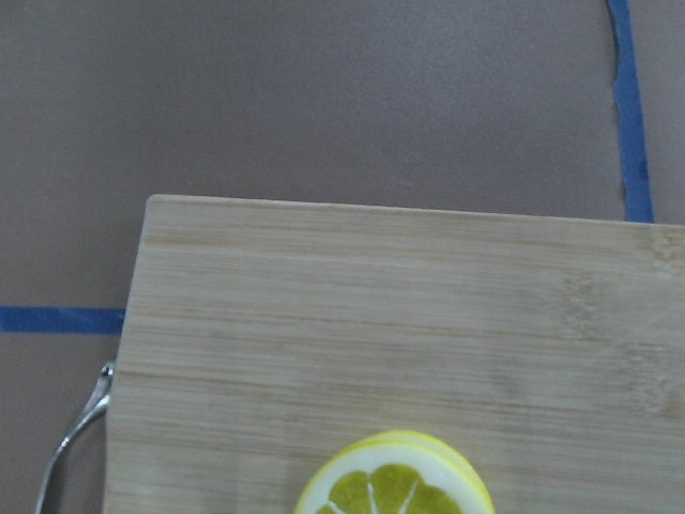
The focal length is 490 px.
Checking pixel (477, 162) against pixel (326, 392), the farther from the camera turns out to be pixel (477, 162).
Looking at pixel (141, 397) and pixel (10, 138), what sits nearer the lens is pixel (141, 397).
